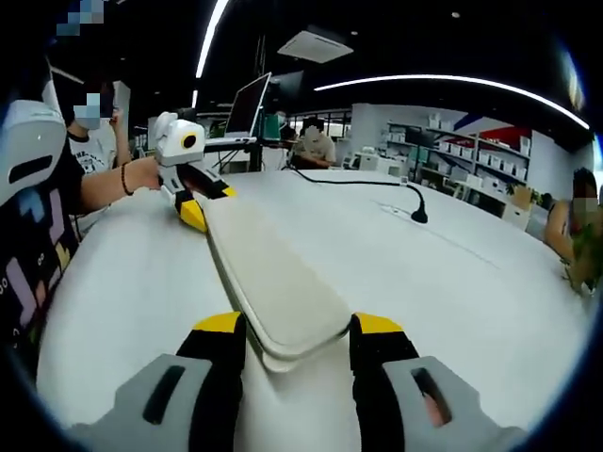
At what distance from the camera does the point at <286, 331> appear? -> 92 mm.
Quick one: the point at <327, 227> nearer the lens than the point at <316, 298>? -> No.
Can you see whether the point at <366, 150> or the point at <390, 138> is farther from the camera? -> The point at <390, 138>.
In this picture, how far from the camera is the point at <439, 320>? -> 128 mm.
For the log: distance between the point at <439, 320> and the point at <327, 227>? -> 203 mm.
